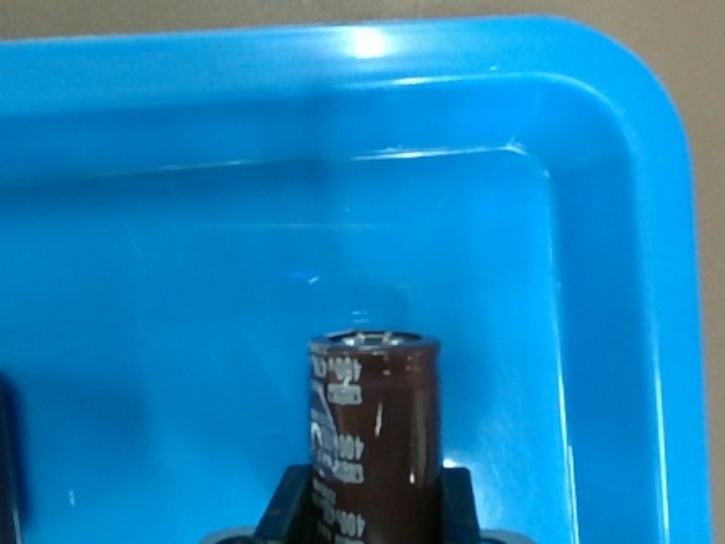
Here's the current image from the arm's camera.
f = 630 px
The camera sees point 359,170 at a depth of 163 mm.
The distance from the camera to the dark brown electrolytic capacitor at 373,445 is 127 mm.
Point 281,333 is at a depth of 164 mm.
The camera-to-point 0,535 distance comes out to 146 mm.
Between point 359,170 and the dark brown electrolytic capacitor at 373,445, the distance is 71 mm.
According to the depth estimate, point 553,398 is 170 mm from the camera.
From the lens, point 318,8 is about 163 mm away.
